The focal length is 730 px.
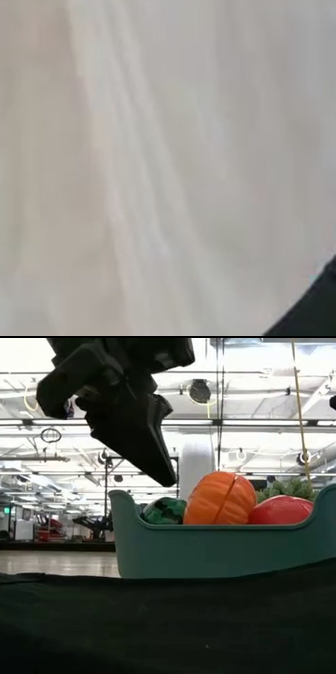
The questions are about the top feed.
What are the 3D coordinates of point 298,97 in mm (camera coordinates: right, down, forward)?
(35, -19, 197)

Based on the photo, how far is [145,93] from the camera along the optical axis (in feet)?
0.723

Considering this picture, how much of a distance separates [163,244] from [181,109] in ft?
0.125

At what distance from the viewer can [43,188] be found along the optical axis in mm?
235

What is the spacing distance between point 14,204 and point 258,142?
0.263 feet

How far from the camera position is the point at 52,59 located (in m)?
0.237

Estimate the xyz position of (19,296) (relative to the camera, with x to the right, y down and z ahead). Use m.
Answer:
(-0.041, 0.037, 0.237)

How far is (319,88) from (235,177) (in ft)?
0.110

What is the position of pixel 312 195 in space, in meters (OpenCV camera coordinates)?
(0.038, 0.007, 0.193)

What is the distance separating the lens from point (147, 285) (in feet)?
0.708

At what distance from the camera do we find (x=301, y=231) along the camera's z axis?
194 mm

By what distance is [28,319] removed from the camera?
235mm

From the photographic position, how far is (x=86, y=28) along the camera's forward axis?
0.232 metres

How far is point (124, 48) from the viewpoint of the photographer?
22.5 cm

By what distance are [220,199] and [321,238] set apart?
1.23 inches

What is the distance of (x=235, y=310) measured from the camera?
202 millimetres

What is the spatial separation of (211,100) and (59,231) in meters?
0.060
